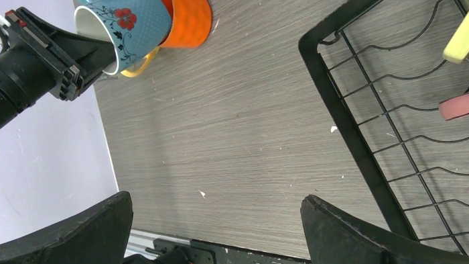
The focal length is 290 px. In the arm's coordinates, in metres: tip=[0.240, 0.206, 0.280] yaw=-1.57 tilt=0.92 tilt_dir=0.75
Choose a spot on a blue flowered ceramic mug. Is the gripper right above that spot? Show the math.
Blue flowered ceramic mug: pixel (129, 23)
Going straight down, the gripper lands at: (352, 144)
Gap right in the picture: about -0.234 m
Gap up in the picture: about 0.132 m
Picture right, in the arm's axes = (cos(yaw), sin(yaw)) = (cos(-1.57), sin(-1.57)) = (0.001, -1.000)
Picture up, in the arm's axes = (-sin(yaw), cos(yaw)) = (1.000, 0.001)
Move = gap right * picture right + gap up * picture up = -0.234 * (0.001, -1.000) + 0.132 * (1.000, 0.001) = (0.132, 0.234) m
Target = tip + move = (0.240, 0.206) + (0.132, 0.234) = (0.372, 0.440) m
Distance to move = sqrt(0.132^2 + 0.234^2) = 0.269 m
Lined up (within 0.02 m)? 0.269 >= 0.02, so no
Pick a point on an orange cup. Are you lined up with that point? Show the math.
Orange cup: pixel (196, 15)
Going straight down, the gripper lands at: (352, 144)
Gap right in the picture: about -0.238 m
Gap up in the picture: about 0.161 m
Picture right, in the arm's axes = (cos(yaw), sin(yaw)) = (cos(-1.57), sin(-1.57)) = (0.001, -1.000)
Picture up, in the arm's axes = (-sin(yaw), cos(yaw)) = (1.000, 0.001)
Move = gap right * picture right + gap up * picture up = -0.238 * (0.001, -1.000) + 0.161 * (1.000, 0.001) = (0.161, 0.238) m
Target = tip + move = (0.240, 0.206) + (0.161, 0.238) = (0.401, 0.444) m
Distance to move = sqrt(0.161^2 + 0.238^2) = 0.287 m
Lined up (within 0.02 m)? 0.287 >= 0.02, so no
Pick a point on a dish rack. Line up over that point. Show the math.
Dish rack: pixel (443, 204)
Going straight down, the gripper lands at: (352, 144)
Gap right in the picture: about 0.082 m
Gap up in the picture: about -0.063 m
Picture right, in the arm's axes = (cos(yaw), sin(yaw)) = (cos(-1.57), sin(-1.57)) = (0.001, -1.000)
Picture up, in the arm's axes = (-sin(yaw), cos(yaw)) = (1.000, 0.001)
Move = gap right * picture right + gap up * picture up = 0.082 * (0.001, -1.000) + (-0.063) * (1.000, 0.001) = (-0.063, -0.082) m
Target = tip + move = (0.240, 0.206) + (-0.063, -0.082) = (0.177, 0.124) m
Distance to move = sqrt((-0.063)^2 + (-0.082)^2) = 0.103 m
Lined up already (within 0.02 m)? 0.103 >= 0.02, so no
